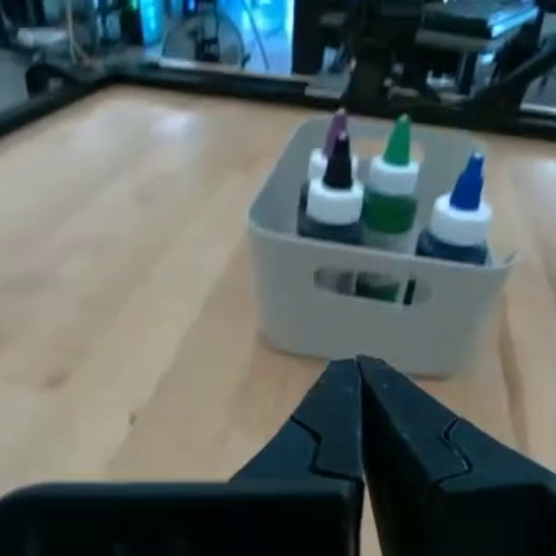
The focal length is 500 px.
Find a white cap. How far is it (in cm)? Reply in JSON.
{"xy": [461, 226], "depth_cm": 23.9}
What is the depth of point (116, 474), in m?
0.225
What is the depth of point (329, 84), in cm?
72.9
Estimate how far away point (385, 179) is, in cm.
28.2
